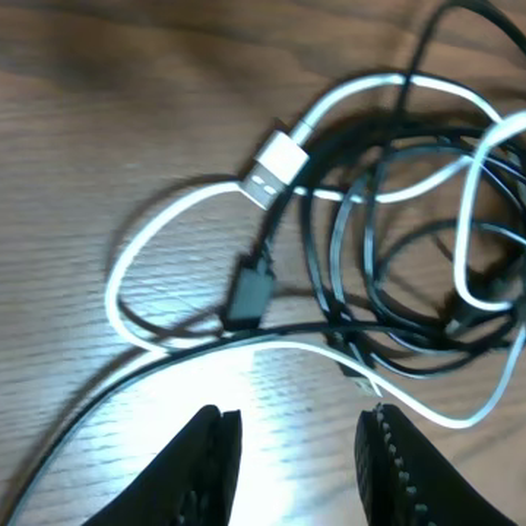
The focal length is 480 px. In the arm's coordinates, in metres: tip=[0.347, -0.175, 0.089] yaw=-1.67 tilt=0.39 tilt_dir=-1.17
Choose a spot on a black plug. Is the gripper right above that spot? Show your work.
Black plug: pixel (253, 284)
Spot straight below the gripper: (212, 286)
Gap right in the picture ≈ 0.015 m
Gap up in the picture ≈ 0.000 m
Picture right, in the arm's axes = (cos(yaw), sin(yaw)) = (cos(-1.67), sin(-1.67)) = (-0.099, -0.995)
Picture up, in the arm's axes = (-sin(yaw), cos(yaw)) = (0.995, -0.099)
Move = gap right * picture right + gap up * picture up = 0.015 * (-0.099, -0.995) + 0.000 * (0.995, -0.099) = (-0.001, -0.015) m
Goal = tip + move = (0.347, -0.175) + (-0.001, -0.015) = (0.346, -0.190) m
Length of the move = sqrt((-0.001)^2 + (-0.015)^2) = 0.015 m
Lined up (within 0.02 m)? 0.015 < 0.02, so yes
